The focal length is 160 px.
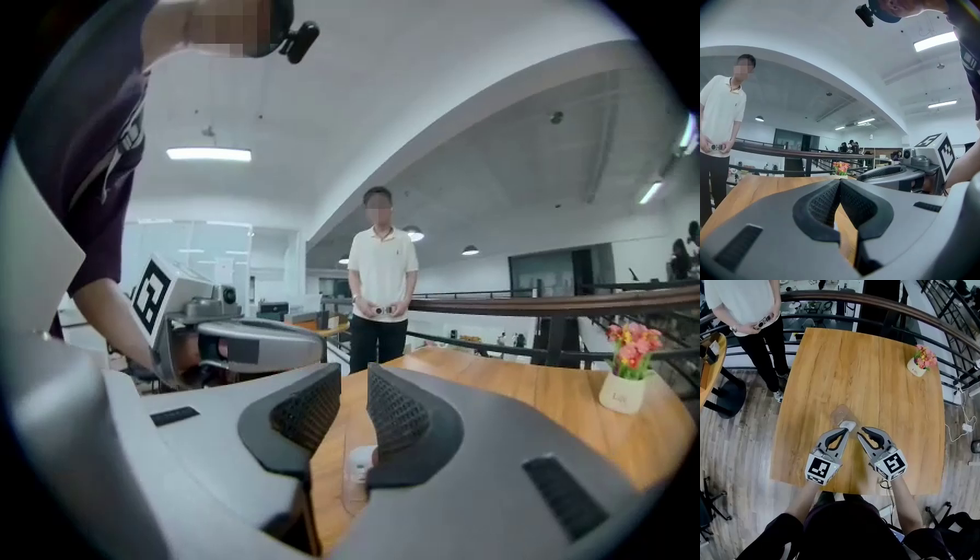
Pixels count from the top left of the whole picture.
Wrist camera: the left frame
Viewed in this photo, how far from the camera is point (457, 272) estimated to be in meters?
6.099

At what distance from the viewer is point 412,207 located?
14.578ft

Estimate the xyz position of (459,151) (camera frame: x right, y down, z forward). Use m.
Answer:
(2.009, -2.415, 2.320)

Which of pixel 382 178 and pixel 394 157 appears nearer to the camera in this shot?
pixel 394 157

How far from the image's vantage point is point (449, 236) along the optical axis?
19.575ft

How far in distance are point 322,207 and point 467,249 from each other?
15.111ft

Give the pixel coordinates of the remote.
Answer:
(358,467)

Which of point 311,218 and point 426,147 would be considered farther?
point 311,218

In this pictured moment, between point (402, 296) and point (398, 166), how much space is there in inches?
46.75

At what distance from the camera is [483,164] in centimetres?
245.9

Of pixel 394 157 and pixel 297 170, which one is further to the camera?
pixel 297 170

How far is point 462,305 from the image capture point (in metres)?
0.756

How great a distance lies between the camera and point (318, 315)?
1376 mm

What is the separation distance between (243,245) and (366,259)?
2777 mm

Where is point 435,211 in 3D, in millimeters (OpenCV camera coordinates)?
(2552, -2106, 4570)

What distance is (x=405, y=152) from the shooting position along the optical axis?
3.798 ft

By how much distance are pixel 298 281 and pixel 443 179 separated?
3.929 metres

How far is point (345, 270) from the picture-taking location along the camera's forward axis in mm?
6958
